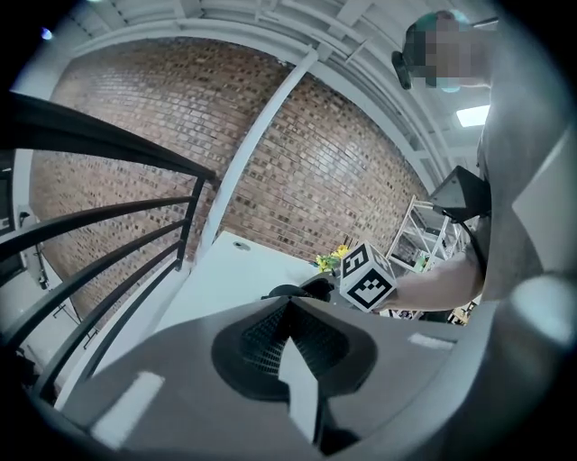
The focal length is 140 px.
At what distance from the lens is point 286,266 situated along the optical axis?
49.8 cm

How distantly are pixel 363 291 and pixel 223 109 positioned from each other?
4.815 feet

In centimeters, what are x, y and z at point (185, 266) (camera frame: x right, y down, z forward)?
(-95.7, 35.4, 108.1)

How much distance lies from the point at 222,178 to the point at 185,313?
3.604ft

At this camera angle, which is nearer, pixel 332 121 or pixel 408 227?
pixel 332 121

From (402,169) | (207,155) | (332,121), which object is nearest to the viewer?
(207,155)

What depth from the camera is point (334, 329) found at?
60mm

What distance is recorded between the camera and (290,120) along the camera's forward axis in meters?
1.03

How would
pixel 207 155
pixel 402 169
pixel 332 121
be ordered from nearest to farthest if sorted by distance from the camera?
pixel 207 155 < pixel 332 121 < pixel 402 169

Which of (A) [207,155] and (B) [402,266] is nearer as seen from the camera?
(A) [207,155]

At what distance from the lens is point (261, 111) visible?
952 millimetres

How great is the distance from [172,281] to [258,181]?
1.09 meters

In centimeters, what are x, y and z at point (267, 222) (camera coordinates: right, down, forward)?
(-18.1, -5.1, 121.4)

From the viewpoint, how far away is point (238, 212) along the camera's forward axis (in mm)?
1131

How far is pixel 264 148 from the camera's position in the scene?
1047mm

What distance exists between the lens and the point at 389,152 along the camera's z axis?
1328mm

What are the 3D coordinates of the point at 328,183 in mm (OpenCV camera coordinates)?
(398, -439, 1250)

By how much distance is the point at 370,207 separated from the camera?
4.715 feet

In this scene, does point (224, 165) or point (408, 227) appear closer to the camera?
point (224, 165)

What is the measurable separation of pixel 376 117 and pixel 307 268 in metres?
1.85

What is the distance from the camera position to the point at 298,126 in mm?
1056

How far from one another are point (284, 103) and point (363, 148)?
36.59 inches

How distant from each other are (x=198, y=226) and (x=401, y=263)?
236.7 cm
